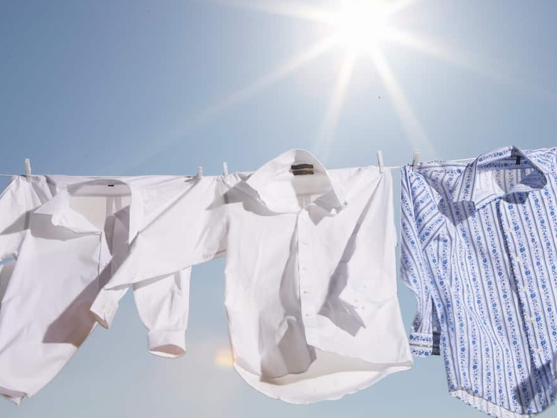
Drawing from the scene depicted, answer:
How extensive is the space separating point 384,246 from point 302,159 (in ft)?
1.98

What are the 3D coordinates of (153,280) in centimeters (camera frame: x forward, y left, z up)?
(310, 59, -34)

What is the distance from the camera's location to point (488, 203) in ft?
10.1

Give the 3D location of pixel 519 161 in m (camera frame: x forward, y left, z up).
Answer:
(3.21, -1.18, 0.23)

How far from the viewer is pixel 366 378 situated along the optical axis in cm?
293

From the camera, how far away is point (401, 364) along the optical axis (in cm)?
282

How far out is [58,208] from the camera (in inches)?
121

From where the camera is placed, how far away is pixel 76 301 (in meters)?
3.06

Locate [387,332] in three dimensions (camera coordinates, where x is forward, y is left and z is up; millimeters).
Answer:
(2831, -470, -531)

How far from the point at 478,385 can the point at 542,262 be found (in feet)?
2.05

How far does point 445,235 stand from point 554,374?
0.75 meters

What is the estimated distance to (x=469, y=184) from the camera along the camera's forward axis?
3056mm

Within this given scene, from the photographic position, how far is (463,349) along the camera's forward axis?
9.43 feet

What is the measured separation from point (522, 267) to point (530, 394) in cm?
55

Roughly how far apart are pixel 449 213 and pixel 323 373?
0.96m

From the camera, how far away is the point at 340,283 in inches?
115

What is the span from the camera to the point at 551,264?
2.97m

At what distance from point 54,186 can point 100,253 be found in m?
0.43
